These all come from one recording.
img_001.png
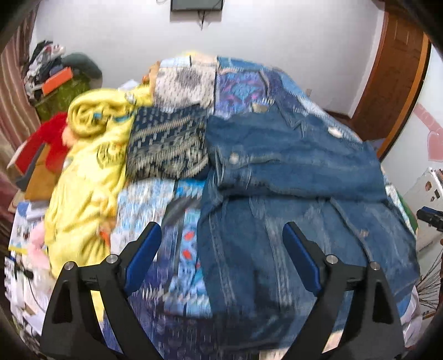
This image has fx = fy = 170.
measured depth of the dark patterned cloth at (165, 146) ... 350 millimeters
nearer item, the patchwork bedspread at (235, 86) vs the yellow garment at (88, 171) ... The yellow garment
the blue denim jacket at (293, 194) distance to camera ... 258 millimeters
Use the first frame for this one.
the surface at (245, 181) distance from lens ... 255 millimeters
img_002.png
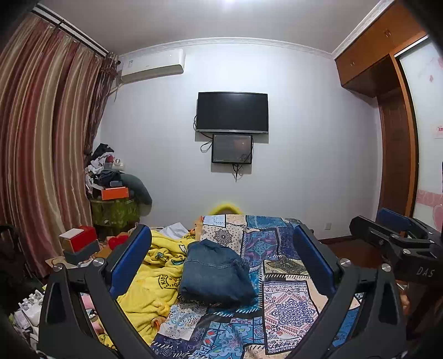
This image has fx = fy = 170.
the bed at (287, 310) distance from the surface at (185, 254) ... 477 millimeters
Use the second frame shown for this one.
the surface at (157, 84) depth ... 1760 millimeters
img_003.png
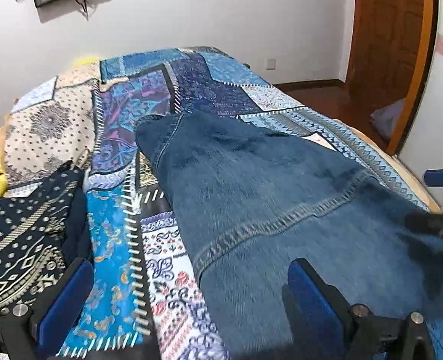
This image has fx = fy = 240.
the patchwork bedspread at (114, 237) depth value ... 249 millimeters
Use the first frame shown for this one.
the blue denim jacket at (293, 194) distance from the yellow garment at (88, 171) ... 417 millimeters
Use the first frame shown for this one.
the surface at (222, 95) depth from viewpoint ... 567 millimeters
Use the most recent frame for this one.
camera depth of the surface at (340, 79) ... 2014 millimeters
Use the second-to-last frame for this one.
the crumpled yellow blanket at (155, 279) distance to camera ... 511 millimeters
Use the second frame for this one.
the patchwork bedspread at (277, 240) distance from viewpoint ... 821 millimeters
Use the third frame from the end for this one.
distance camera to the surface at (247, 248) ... 205 millimeters
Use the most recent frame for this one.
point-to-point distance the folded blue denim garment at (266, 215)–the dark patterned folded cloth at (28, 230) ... 341 millimeters
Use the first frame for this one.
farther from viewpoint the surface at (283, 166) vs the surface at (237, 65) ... The surface at (237, 65)
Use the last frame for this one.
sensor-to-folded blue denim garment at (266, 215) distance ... 183 millimeters
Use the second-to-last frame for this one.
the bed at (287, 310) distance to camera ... 367 millimeters
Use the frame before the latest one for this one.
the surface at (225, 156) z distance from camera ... 1703 millimeters
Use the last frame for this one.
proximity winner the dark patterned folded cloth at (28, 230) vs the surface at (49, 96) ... The dark patterned folded cloth at (28, 230)
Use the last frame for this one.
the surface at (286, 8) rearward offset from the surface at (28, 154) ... 985 millimeters
